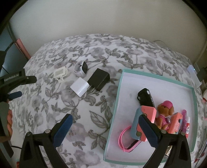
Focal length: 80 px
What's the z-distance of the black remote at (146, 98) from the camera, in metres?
Estimated at 0.165 metres.
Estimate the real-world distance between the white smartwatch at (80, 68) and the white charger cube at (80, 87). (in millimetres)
Somewhere around 65 millimetres.
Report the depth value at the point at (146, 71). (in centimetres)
About 23.1 centimetres.
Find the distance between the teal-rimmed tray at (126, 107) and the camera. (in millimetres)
Around 189 millimetres.
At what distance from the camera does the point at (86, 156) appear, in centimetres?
Looks like 14.3 centimetres.
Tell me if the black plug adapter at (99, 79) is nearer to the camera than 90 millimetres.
no
